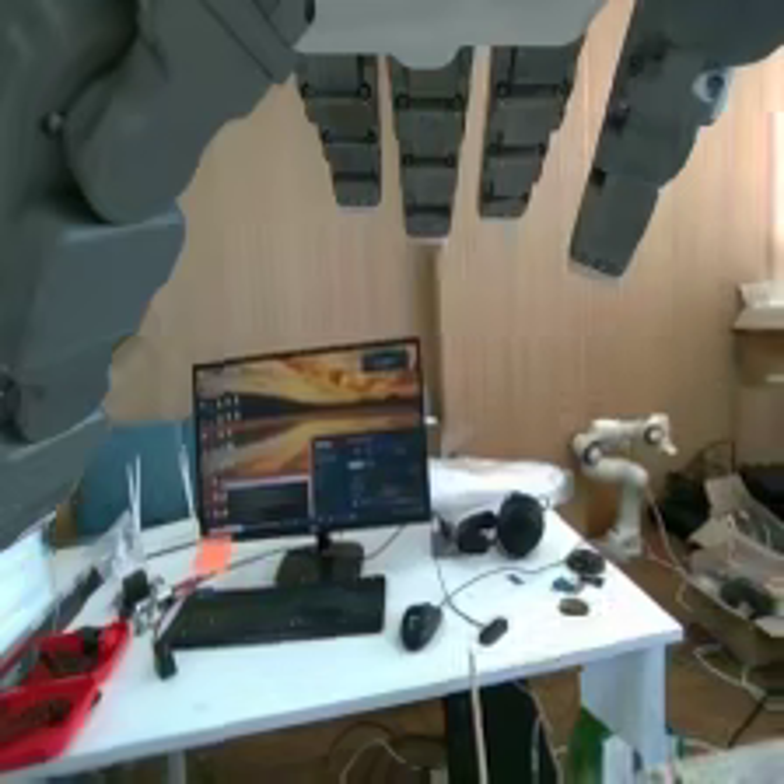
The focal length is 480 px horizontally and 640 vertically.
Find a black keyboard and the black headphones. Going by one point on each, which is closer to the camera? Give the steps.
Black keyboard: at (281, 610), depth ≈ 96.0 cm
Black headphones: at (519, 523), depth ≈ 108.3 cm
Comparison: 96.0 < 108.3
Answer: black keyboard
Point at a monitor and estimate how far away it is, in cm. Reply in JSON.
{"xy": [313, 411], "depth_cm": 110.3}
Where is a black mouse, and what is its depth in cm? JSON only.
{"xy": [418, 624], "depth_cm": 84.9}
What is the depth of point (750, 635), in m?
1.87
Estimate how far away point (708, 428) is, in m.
2.88
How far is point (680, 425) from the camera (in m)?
2.85
